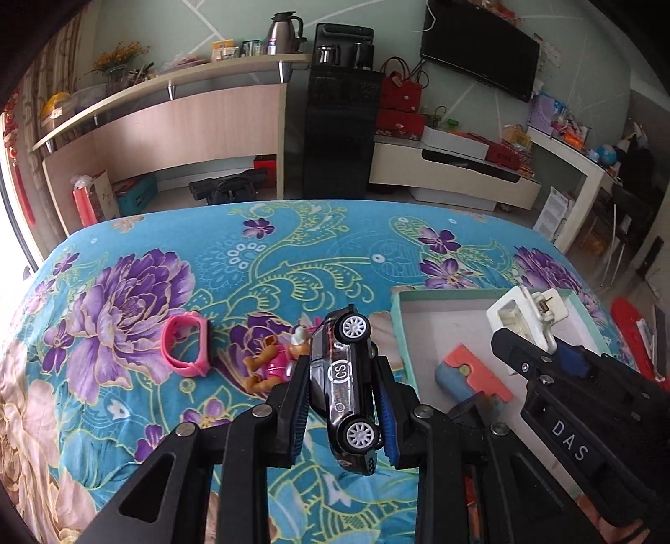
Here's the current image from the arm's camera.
hey which is further back, the black cabinet seen at (339, 124) or the pink wristband seen at (186, 345)
The black cabinet
hey which is further back, the black toy car seen at (344, 384) or the wooden counter seen at (168, 121)
The wooden counter
hey which is further back, the blue floral cloth seen at (252, 260) or the low TV stand seen at (451, 171)
The low TV stand
hey which is further back, the spot at (243, 111) or the spot at (377, 404)
The spot at (243, 111)
hey which is further back, the spot at (356, 393) or the spot at (246, 447)
The spot at (356, 393)
